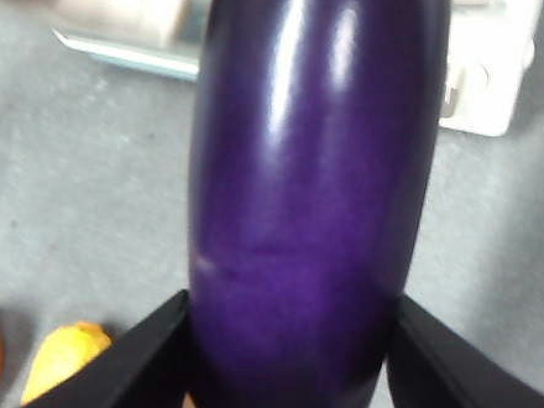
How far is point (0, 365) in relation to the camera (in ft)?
1.232

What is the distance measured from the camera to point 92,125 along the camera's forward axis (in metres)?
0.465

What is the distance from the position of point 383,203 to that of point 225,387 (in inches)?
1.66

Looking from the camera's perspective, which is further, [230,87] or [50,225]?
[50,225]

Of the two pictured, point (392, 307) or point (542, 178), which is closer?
point (392, 307)

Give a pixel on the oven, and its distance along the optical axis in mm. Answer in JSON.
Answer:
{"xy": [497, 37], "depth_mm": 273}

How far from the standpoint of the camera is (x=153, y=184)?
1.389 feet

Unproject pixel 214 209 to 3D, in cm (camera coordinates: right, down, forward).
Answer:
(-0.9, 0.1, 8.9)

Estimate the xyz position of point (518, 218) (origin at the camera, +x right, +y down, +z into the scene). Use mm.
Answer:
(154, 9, 347)

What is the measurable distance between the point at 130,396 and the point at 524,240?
1.014ft

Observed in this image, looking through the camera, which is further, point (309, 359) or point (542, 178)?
point (542, 178)

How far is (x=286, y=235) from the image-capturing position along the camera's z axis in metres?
0.084

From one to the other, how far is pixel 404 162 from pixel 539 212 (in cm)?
29.9

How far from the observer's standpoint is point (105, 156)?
1.466 ft

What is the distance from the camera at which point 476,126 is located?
34.4 cm

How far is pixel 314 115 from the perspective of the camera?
0.078 m

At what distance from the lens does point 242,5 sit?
0.080 meters

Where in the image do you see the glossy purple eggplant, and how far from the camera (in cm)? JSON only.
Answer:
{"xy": [312, 162], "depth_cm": 8.0}
